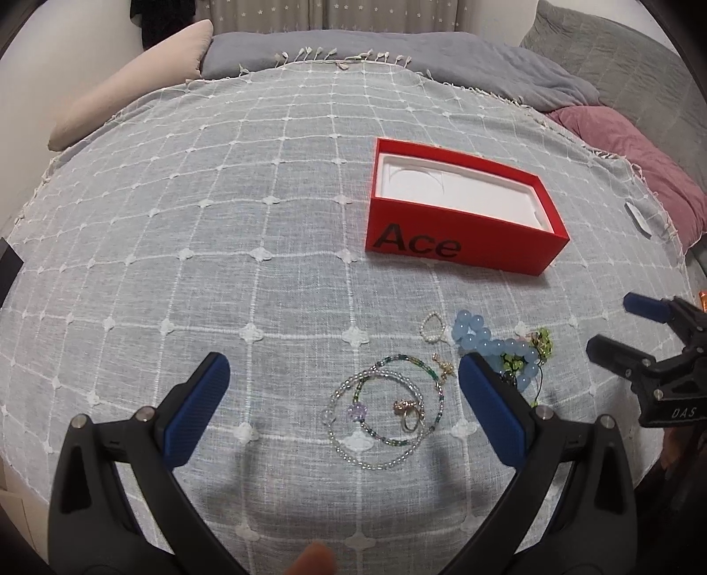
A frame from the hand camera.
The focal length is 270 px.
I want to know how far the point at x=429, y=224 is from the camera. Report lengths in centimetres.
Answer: That's 19.1 cm.
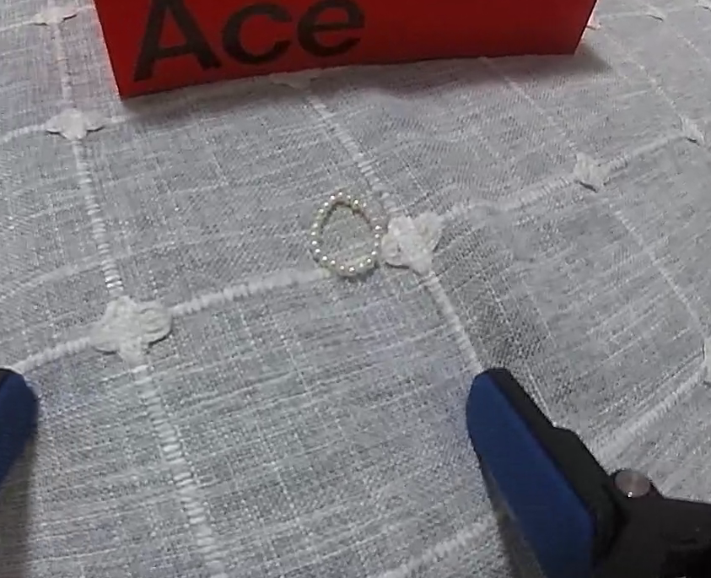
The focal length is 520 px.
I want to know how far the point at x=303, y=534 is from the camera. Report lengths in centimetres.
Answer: That's 9.2 cm.
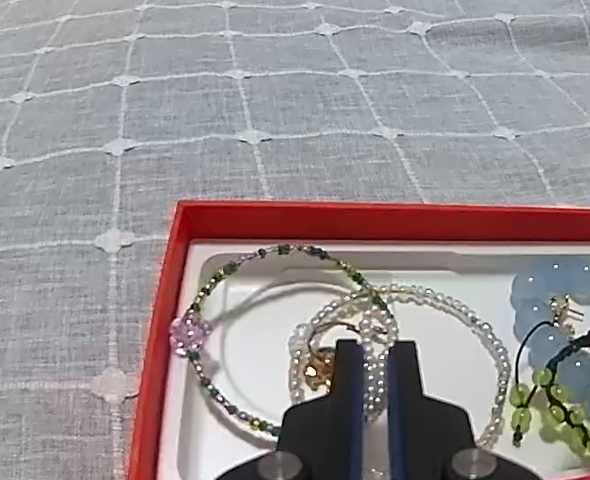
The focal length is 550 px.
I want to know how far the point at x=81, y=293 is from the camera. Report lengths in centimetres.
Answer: That's 20.8 cm.
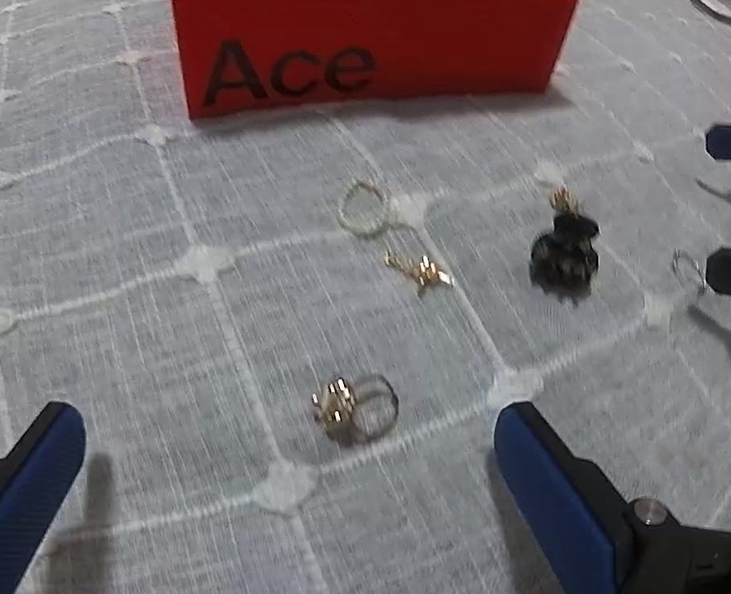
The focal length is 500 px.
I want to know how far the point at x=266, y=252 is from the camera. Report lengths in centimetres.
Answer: That's 15.2 cm.
